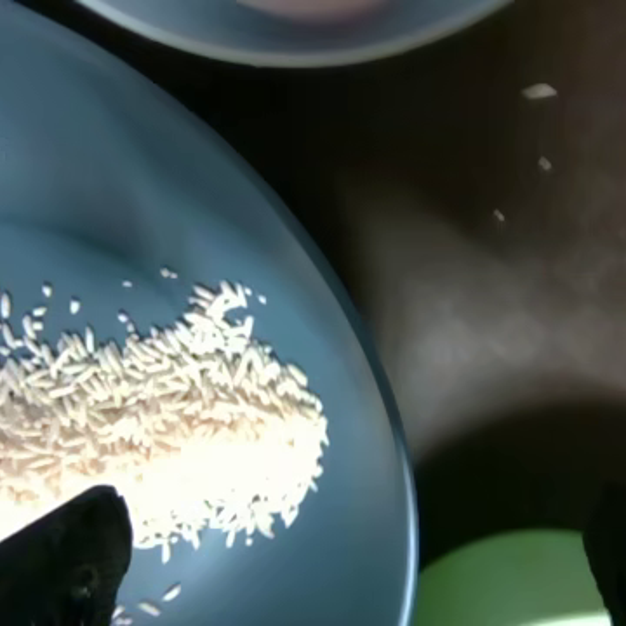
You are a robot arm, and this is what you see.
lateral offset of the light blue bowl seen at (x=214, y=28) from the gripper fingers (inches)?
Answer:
Estimate: 1.1 inches left.
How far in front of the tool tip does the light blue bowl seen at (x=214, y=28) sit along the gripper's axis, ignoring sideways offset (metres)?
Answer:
That'd be 0.063 metres.
